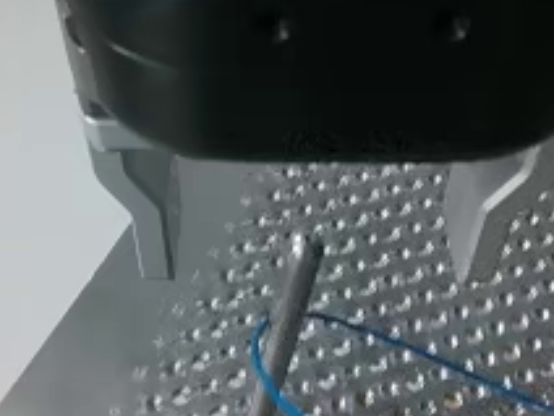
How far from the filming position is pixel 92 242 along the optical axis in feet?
1.407

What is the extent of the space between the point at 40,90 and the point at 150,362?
0.205m

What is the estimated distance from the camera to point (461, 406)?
1.293ft

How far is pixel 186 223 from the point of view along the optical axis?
43.9cm

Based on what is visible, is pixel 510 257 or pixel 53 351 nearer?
pixel 53 351

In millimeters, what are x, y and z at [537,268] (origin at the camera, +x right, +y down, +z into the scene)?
(148, 34, 455)

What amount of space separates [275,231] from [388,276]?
0.218 feet

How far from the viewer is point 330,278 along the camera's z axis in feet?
1.408

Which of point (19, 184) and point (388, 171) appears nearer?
point (19, 184)

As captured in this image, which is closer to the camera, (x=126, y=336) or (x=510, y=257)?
(x=126, y=336)

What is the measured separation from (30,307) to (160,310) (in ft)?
0.215

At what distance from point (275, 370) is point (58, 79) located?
0.280 m

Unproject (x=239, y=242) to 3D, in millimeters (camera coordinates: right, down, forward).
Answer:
(-21, 19, 436)

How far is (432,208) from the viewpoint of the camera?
18.34 inches

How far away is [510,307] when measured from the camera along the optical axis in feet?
1.419

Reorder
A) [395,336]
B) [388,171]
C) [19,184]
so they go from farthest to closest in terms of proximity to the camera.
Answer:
[388,171] → [19,184] → [395,336]

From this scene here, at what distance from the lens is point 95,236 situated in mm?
431

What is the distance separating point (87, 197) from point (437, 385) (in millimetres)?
216

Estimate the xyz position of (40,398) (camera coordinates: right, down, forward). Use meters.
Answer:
(-0.111, 0.089, 0.369)

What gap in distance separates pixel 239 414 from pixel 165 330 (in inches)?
2.24

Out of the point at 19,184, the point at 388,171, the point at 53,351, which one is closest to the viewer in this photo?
the point at 53,351

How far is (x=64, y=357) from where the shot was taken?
1.255 feet

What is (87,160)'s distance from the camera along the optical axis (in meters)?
0.464
